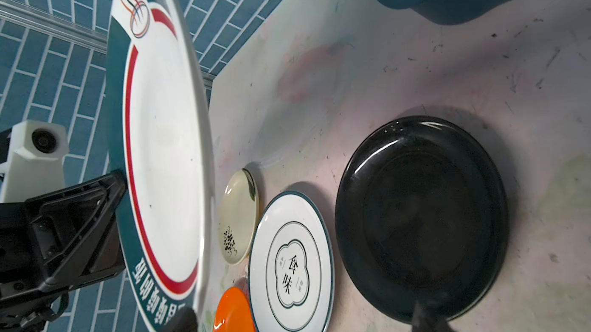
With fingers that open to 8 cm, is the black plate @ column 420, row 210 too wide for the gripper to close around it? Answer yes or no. Yes.
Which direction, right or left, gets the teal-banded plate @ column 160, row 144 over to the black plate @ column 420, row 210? right
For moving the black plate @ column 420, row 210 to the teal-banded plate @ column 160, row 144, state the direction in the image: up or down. up
